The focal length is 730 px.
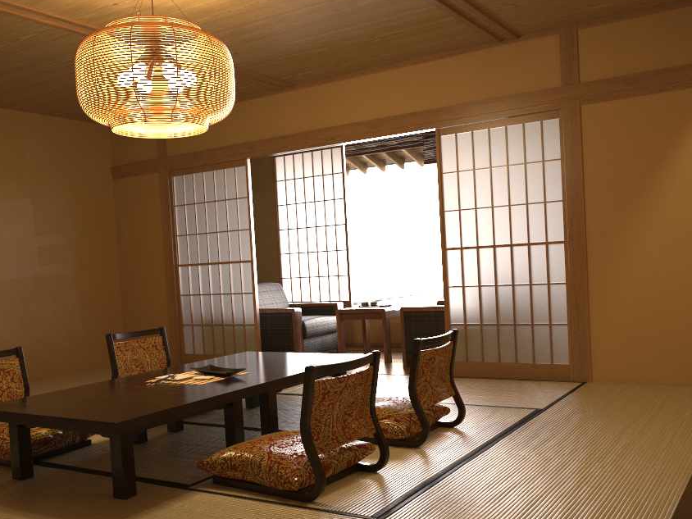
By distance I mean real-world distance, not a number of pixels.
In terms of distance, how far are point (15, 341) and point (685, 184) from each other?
224 inches

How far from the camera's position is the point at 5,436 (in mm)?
3704

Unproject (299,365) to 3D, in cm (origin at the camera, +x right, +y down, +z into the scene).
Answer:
(-27, 62, 422)

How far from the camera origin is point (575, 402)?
4451 millimetres

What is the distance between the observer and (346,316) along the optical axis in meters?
6.85

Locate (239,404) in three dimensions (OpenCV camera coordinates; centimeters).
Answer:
(-54, 73, 364)

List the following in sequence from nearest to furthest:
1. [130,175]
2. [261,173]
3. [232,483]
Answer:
[232,483]
[130,175]
[261,173]

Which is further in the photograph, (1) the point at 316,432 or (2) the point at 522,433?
(2) the point at 522,433

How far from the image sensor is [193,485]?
10.4ft

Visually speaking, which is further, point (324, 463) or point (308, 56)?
point (308, 56)

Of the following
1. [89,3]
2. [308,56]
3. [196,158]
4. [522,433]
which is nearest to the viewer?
[522,433]

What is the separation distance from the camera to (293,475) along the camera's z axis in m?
2.87

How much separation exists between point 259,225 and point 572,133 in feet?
14.9

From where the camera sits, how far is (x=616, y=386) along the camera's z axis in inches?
192

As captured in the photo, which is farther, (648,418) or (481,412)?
(481,412)

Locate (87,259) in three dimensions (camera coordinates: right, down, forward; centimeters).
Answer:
(-260, 0, 733)

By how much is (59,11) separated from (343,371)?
289cm

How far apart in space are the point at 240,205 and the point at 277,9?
619 cm

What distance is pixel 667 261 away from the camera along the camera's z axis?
15.8ft

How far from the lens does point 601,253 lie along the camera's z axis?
198 inches

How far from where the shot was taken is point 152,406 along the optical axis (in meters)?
3.18

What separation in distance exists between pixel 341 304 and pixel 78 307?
104 inches

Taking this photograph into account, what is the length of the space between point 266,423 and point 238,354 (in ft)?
3.67
